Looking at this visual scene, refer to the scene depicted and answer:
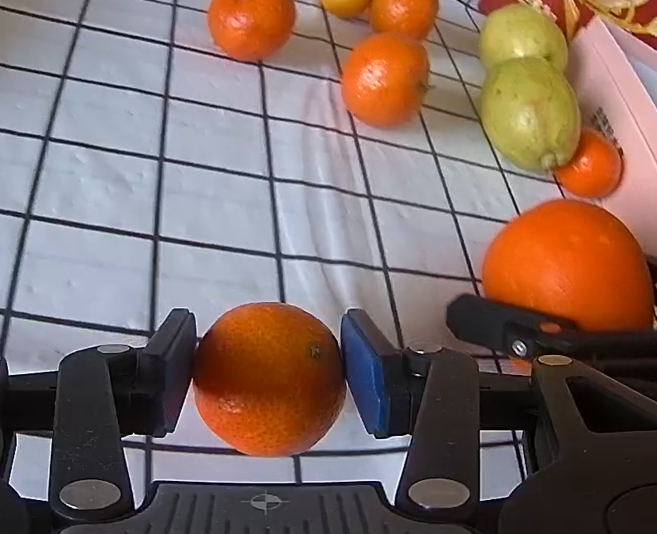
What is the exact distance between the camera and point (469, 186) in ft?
1.004

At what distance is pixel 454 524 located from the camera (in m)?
0.064

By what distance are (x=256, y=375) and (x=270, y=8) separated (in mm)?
198

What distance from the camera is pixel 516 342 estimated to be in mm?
203

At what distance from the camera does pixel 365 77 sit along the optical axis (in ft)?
0.875

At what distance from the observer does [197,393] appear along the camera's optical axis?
0.139 metres

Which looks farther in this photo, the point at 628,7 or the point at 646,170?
the point at 628,7

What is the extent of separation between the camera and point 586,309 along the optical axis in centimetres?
20.4

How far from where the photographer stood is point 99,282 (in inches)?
7.47

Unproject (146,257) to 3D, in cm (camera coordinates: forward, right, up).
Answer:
(20.3, -6.4, 0.3)

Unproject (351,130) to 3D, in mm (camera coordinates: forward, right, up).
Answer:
(291, 12, 68)

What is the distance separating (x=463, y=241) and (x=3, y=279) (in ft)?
0.660

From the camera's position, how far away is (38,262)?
18.3 cm

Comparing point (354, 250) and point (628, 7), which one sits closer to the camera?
point (354, 250)

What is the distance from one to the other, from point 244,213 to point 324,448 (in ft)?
0.320

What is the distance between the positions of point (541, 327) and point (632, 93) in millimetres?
234

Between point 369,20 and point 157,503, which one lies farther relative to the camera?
point 369,20

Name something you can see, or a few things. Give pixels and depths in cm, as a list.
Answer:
- small mandarin [271,390]: 13.2 cm
